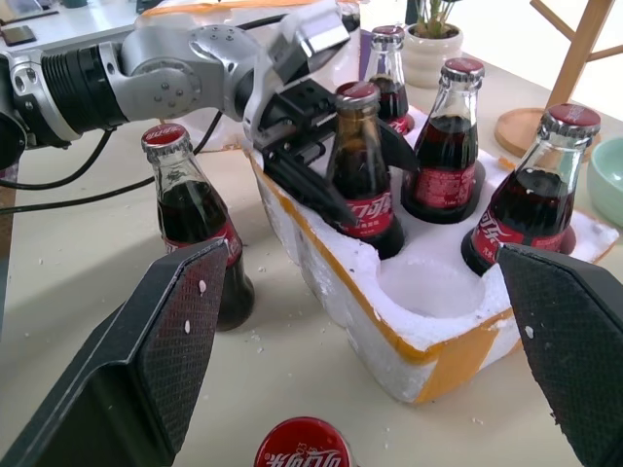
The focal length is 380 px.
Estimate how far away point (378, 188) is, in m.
0.263
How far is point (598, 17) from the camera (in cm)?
40.7
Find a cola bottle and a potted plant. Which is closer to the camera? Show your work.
Cola bottle: pixel (193, 216), depth: about 25.3 cm
Potted plant: pixel (433, 41), depth: about 59.9 cm
Depths: 25.3 < 59.9
Answer: cola bottle
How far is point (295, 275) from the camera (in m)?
0.370
